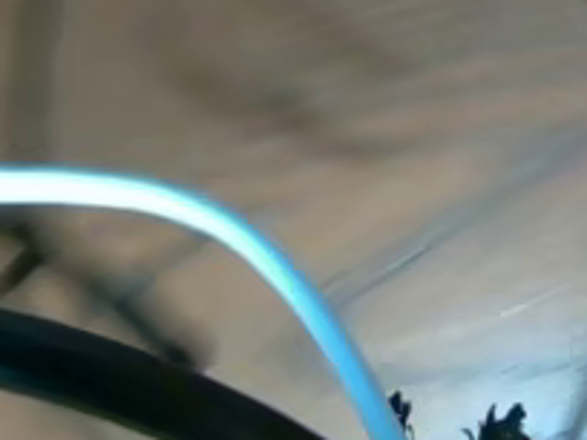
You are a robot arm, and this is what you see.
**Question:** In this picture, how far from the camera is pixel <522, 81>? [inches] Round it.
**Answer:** About 10 in.

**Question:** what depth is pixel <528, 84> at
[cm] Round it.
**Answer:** 24 cm, roughly.

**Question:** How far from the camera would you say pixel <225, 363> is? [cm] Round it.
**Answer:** About 29 cm.

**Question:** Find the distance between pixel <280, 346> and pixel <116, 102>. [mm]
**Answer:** I'd say 92 mm.

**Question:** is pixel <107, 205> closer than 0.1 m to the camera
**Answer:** no

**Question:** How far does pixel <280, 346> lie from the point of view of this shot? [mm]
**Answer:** The depth is 282 mm.

